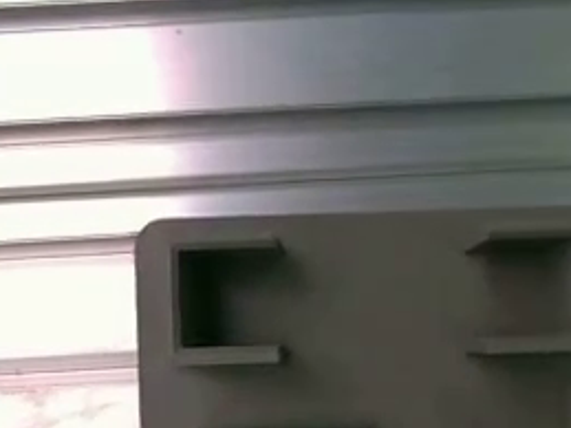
<question>Estimate how far the point at (142, 84) lies from the point at (58, 389) in the physical scene. Use millimeters. A rough figure will do. Format: JSON</question>
<answer>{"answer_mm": 106}</answer>
<question>Estimate depth: the point at (142, 84). Use millimeters. A rough figure will do. Format: JSON</question>
<answer>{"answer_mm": 303}</answer>
<question>Camera distance of the point at (347, 279), in millimeters? A rough figure will do. Format: JSON</question>
<answer>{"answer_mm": 288}</answer>
<question>what is distance of the point at (329, 384) to the camera
Use millimeters. A rough figure will do. Format: JSON</question>
<answer>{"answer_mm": 283}</answer>
